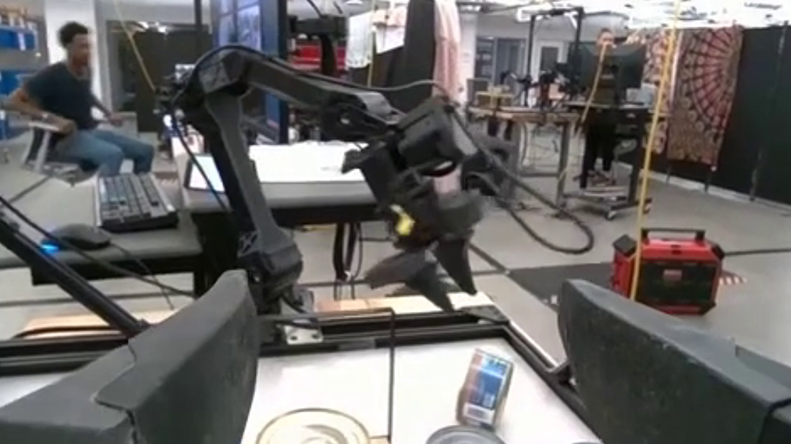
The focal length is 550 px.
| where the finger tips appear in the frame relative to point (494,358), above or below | above |
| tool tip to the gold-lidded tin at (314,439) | 0.34m |
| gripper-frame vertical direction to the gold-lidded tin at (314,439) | down |
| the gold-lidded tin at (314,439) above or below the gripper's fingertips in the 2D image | below |
